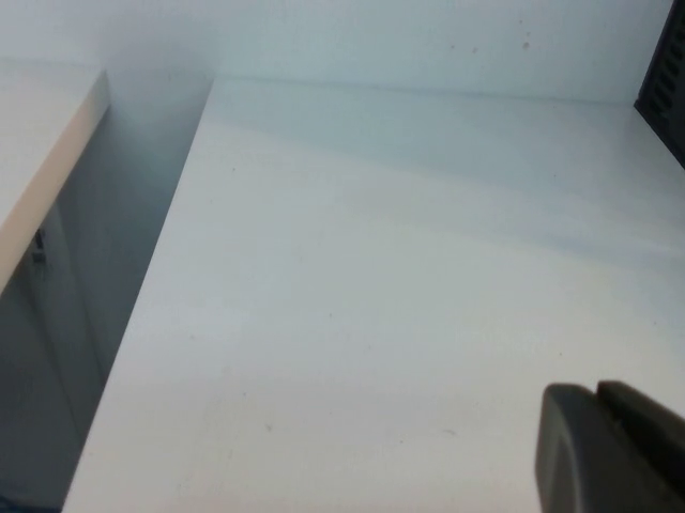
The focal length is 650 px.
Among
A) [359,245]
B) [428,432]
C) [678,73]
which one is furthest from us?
[678,73]

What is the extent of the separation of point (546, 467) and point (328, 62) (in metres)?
0.571

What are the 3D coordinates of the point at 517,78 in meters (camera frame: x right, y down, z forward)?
(0.177, -0.191, 0.647)

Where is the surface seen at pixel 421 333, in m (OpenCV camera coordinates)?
(0.045, 0.035, 0.356)

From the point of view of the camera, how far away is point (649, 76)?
64.1cm

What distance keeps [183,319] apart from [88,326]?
0.522 meters

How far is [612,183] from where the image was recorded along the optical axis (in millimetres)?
524

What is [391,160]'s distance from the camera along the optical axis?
0.523 m

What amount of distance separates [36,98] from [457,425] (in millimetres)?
460

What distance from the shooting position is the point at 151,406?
0.299 meters

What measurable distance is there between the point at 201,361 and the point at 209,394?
2.3 centimetres

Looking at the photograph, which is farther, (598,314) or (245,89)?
(245,89)

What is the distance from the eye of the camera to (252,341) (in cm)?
34.0

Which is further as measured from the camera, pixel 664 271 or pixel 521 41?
pixel 521 41

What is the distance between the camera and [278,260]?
401 millimetres

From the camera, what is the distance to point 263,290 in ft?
1.234

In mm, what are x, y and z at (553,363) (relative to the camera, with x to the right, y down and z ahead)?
(113, 49, 344)

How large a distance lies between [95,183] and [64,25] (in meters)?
0.169

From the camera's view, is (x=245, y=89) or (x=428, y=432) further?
(x=245, y=89)

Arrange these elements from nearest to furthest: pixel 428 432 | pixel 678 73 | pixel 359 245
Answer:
pixel 428 432 → pixel 359 245 → pixel 678 73

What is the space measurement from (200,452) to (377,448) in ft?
0.253

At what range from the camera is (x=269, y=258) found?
402mm

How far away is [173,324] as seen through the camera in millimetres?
347
